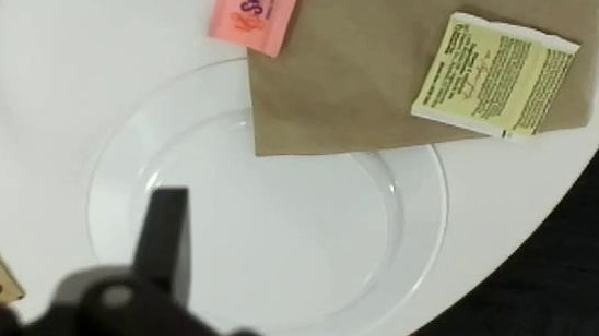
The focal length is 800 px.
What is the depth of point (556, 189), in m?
0.420
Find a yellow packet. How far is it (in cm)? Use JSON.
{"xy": [501, 67], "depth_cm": 37.9}
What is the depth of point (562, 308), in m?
1.467
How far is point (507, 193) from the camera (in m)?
0.421
